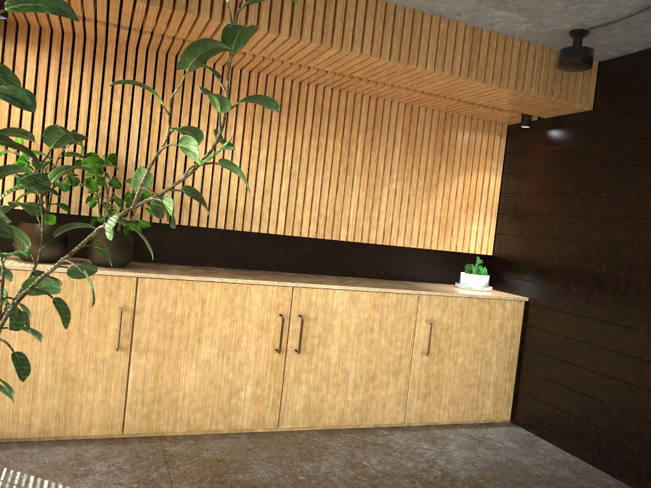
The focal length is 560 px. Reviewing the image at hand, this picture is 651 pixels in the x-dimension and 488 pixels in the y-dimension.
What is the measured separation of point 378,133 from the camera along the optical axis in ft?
18.2

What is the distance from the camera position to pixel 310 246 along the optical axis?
5.58 metres

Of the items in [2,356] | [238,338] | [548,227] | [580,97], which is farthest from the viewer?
[548,227]

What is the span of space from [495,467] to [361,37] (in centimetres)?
351

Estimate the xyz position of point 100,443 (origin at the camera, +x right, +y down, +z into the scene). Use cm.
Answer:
(-166, 147, 414)

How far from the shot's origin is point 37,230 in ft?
13.4

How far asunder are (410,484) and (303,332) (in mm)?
1451

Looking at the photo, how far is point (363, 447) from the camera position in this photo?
4608 mm

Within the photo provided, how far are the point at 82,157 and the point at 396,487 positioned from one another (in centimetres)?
339

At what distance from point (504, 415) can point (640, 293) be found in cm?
189

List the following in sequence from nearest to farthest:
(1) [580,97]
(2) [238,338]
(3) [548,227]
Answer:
(2) [238,338], (1) [580,97], (3) [548,227]

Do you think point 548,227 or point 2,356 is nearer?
point 2,356

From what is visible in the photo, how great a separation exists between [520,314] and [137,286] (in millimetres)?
3646

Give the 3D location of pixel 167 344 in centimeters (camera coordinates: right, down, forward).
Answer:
(-122, 78, 434)

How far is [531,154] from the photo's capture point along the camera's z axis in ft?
18.9

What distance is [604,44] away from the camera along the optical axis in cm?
463

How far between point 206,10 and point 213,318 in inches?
88.8

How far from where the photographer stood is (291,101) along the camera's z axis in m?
5.19

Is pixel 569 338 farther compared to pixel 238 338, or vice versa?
pixel 569 338

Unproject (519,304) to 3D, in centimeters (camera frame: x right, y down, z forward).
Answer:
(193, 60, 559)

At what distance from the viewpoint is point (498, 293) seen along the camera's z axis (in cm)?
569

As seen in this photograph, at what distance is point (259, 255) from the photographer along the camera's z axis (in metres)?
5.40

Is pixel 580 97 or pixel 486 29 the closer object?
pixel 486 29
